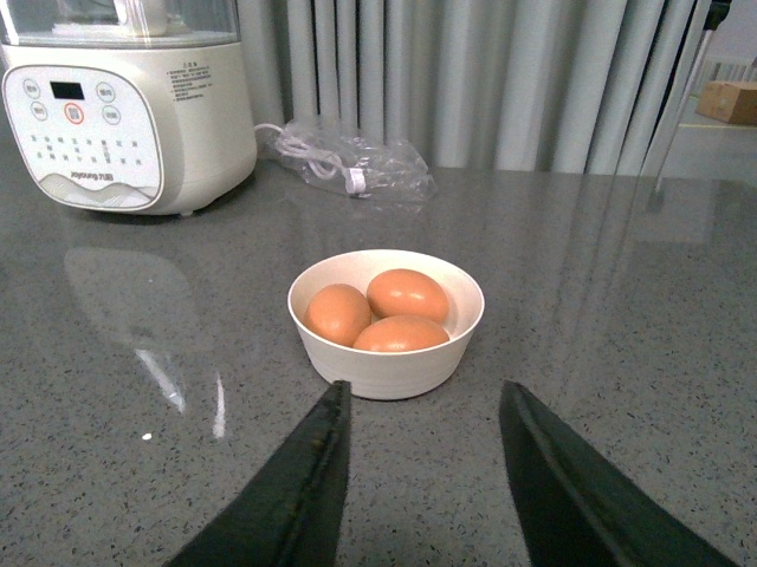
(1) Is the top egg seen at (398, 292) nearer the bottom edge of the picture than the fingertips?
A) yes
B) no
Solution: B
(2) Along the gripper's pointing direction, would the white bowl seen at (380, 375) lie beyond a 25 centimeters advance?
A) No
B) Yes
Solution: A
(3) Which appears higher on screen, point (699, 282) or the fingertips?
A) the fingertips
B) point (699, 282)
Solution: B
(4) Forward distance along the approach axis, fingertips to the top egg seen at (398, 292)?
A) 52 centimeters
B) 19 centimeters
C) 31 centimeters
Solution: B
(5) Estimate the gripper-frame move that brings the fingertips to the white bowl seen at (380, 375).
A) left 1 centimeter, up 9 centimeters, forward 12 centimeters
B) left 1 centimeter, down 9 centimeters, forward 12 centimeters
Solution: B
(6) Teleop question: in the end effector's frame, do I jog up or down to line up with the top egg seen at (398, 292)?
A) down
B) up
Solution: A
